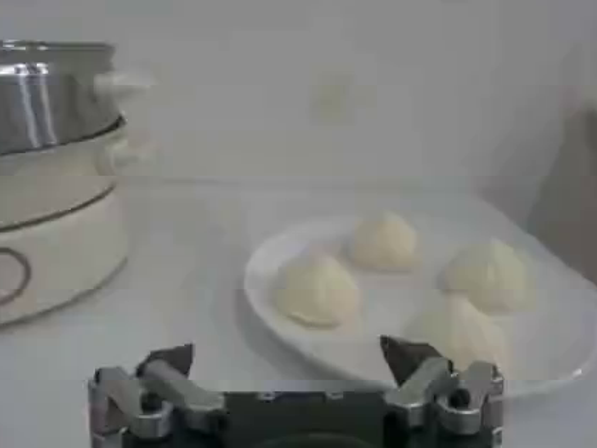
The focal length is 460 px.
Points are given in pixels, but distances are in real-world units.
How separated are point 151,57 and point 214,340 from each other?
1.578 ft

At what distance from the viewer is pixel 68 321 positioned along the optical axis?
15.60 inches

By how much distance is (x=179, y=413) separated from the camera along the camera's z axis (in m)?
0.121

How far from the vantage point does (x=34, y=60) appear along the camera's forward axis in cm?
33.0

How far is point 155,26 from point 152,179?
234mm

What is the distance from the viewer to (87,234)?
40.2 centimetres

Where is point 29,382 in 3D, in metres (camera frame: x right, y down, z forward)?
(-0.200, 0.117, 0.324)

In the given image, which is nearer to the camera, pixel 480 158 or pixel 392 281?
pixel 392 281

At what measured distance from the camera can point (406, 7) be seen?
676 mm

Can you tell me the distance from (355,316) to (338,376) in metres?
0.076

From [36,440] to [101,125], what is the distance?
0.261 m

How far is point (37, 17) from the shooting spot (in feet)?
2.129

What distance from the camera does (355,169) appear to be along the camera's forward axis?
77.0cm

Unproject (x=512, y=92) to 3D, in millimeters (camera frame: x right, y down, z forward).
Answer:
(326, -199, 733)

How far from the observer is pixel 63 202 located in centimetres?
37.5

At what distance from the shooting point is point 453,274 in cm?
47.1

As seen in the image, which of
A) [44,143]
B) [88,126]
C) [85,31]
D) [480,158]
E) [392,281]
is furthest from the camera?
[480,158]

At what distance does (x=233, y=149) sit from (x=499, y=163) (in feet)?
1.423

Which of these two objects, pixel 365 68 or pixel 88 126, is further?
pixel 365 68

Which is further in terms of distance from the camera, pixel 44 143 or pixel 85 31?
pixel 85 31

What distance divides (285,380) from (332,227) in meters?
0.261

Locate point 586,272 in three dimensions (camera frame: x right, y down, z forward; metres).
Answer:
(0.520, 0.089, 0.865)

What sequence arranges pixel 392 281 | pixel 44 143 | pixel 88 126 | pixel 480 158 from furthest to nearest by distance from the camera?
1. pixel 480 158
2. pixel 392 281
3. pixel 88 126
4. pixel 44 143
